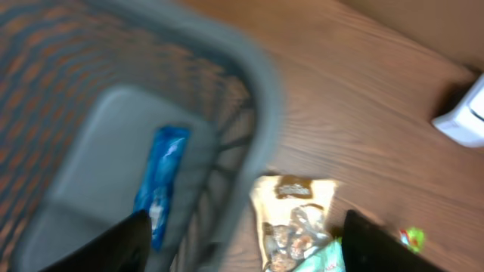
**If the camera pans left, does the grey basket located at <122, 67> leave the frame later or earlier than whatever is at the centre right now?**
Later

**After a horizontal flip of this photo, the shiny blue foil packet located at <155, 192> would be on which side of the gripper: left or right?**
Right

